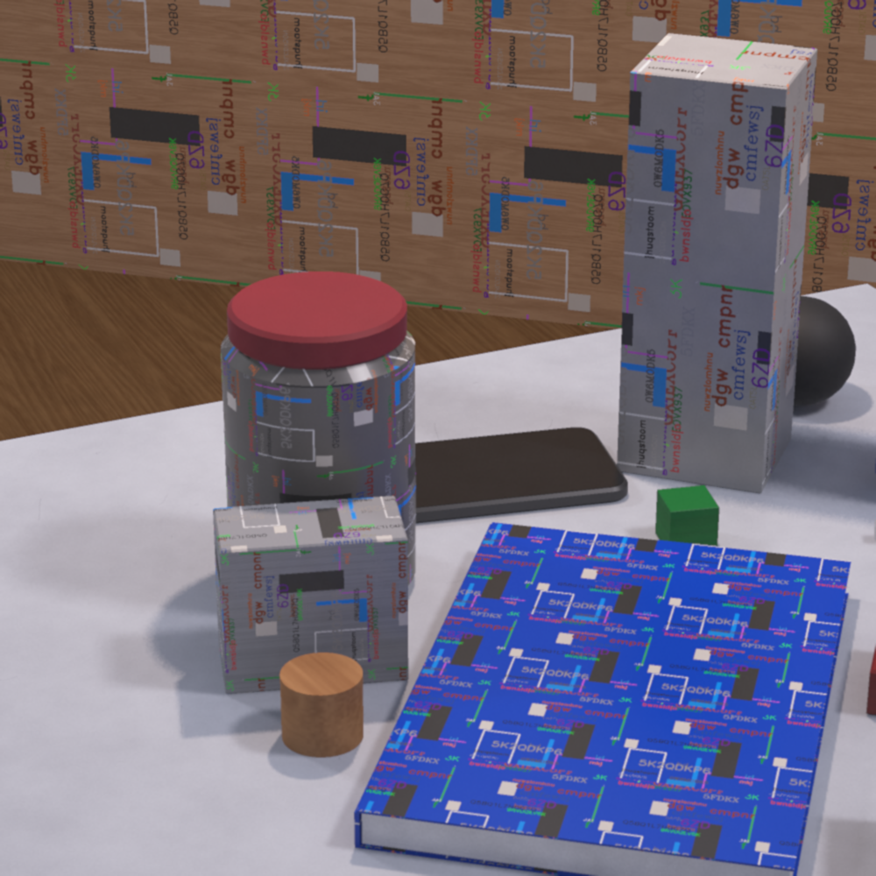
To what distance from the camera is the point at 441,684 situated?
1.022 metres

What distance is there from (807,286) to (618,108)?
37.9 centimetres

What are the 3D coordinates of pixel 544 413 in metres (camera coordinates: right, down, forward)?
(0.055, -0.012, 1.296)

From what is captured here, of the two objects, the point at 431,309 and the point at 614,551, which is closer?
the point at 614,551

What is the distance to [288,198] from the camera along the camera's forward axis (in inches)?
151.06

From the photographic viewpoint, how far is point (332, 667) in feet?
3.314

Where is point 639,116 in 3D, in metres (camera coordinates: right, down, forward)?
(0.093, -0.148, 1.154)

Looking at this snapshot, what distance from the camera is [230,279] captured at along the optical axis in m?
3.924

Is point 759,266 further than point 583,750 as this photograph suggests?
Yes

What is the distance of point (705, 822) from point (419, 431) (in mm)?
389

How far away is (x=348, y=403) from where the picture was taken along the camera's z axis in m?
1.055

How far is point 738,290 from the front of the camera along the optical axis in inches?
46.19

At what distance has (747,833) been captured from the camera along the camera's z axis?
927 mm

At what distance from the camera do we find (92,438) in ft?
4.165

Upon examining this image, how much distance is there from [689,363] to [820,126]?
7.961 feet

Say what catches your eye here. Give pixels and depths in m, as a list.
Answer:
- book [615, 710]: 1.004 m
- box [311, 588]: 1.031 m

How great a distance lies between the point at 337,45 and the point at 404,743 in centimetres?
281.8
